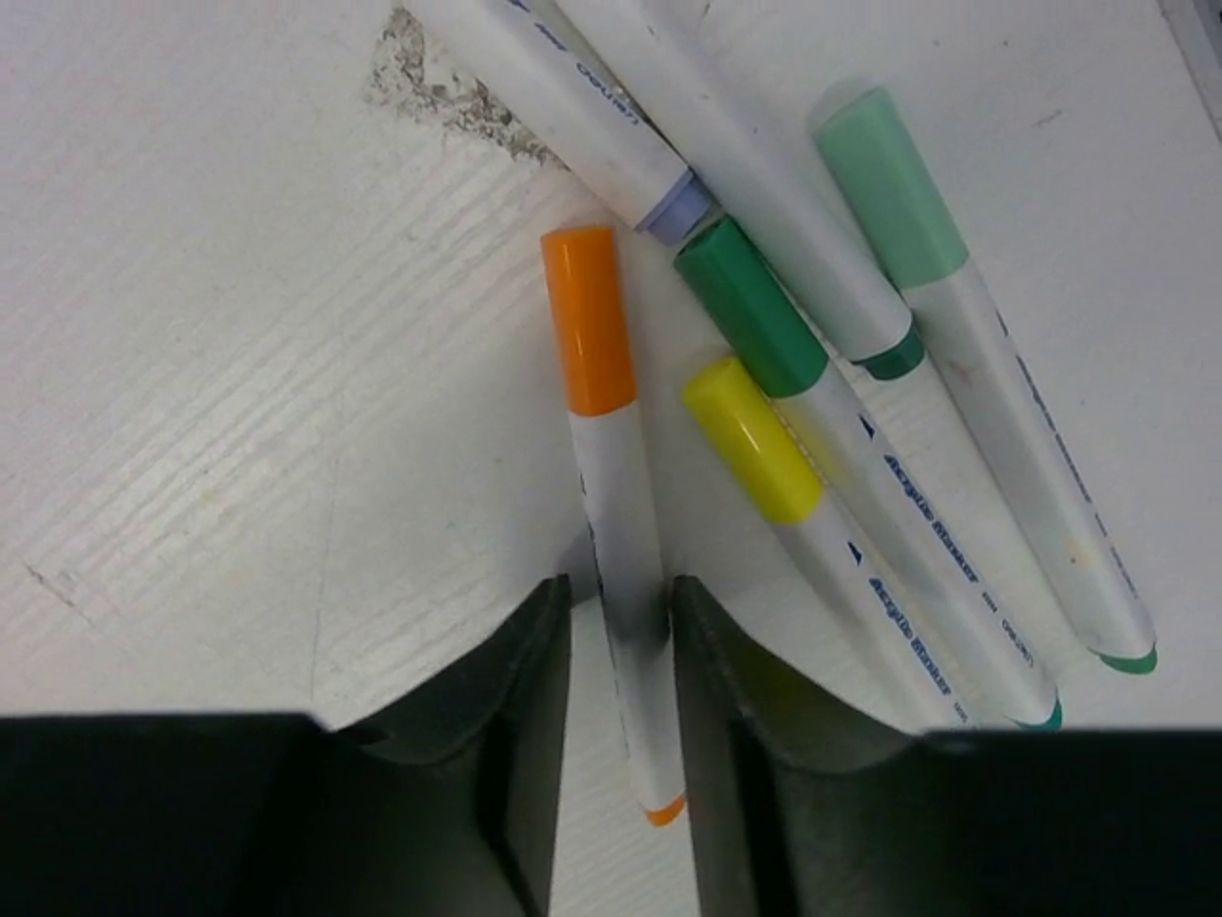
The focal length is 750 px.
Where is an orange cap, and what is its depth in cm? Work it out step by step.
Pixel: (579, 256)
Edge pixels: (576, 230), (602, 413)
Size in the image = √((602 − 576)² + (413 − 230)²) = 185 px
Physical size ≈ 3.0 cm
Distance from the camera = focal length × physical size / size in the image = 750 × 3.0 / 185 = 12.2 cm
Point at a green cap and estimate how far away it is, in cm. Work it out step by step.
Pixel: (867, 148)
Edge pixels: (847, 108), (935, 280)
Size in the image = √((935 − 847)² + (280 − 108)²) = 193 px
Physical size ≈ 3.1 cm
Distance from the camera = focal length × physical size / size in the image = 750 × 3.1 / 193 = 12.0 cm
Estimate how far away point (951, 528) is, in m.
0.141
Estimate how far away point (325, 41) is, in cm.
11.8
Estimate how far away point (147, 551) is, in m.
0.149
